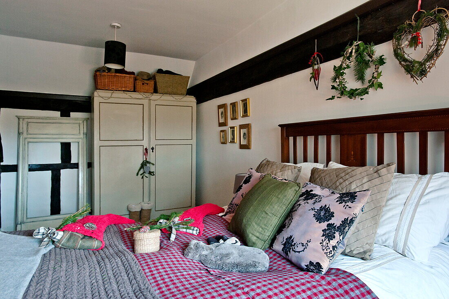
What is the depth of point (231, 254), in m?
1.25
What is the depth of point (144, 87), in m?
3.79
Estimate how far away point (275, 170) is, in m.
1.97
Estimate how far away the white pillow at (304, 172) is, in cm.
200.4
